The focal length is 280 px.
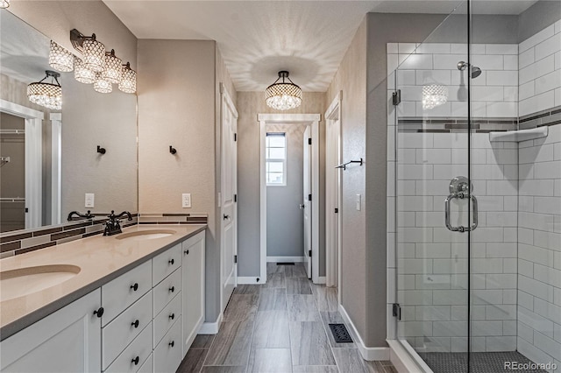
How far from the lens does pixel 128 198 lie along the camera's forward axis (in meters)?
2.30

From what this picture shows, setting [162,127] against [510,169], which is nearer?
[510,169]

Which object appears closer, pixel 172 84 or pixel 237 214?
pixel 172 84

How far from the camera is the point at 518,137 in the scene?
1746 mm

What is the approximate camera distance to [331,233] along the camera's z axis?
3.50 m

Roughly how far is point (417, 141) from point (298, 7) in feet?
4.11

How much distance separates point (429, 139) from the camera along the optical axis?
1869mm

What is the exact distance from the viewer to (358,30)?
2.25m

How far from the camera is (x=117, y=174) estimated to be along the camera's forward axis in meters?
2.19

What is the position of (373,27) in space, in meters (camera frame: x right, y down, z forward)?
(0.68, -1.15, 2.06)

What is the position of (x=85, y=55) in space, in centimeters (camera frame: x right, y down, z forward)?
(-121, -82, 177)

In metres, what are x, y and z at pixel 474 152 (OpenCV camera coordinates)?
(1.16, -0.20, 1.70)

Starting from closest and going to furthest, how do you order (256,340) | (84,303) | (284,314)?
(84,303) < (256,340) < (284,314)

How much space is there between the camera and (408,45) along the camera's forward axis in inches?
81.6

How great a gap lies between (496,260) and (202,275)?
2094mm

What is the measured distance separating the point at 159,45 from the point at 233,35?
0.65 meters

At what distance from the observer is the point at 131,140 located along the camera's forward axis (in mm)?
2359

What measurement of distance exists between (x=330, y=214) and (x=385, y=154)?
1.57 meters

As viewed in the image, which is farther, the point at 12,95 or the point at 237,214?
the point at 237,214

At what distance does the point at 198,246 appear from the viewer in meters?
2.26

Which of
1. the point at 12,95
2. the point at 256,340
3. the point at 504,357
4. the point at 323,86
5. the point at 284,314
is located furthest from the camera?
the point at 323,86

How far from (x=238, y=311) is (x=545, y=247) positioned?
8.13 feet

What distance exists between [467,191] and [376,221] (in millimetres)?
600
